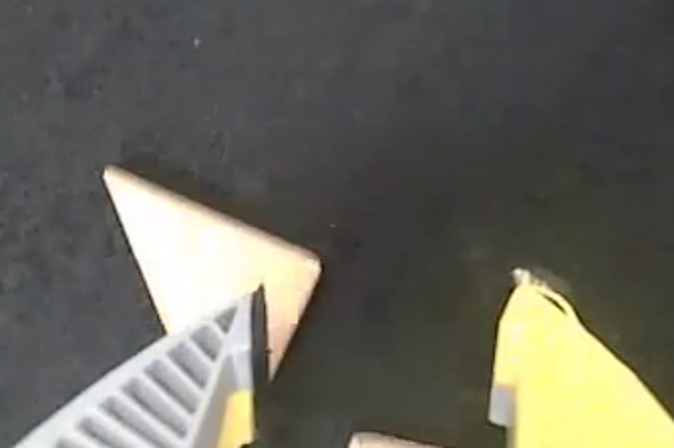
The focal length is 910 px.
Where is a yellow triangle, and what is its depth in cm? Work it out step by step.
Position in the image: (198, 256)
Edge pixels: (166, 328), (216, 214)
Size in the image = sqrt((216 - 166)**2 + (328 - 214)**2) = 124 px
Actual size ~ 1.8 cm
Distance = focal length * actual size / size in the image = 910 * 1.8 / 124 = 13.2 cm
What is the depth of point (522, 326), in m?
0.119
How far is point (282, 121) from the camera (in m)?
0.134
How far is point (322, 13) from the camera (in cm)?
13.2
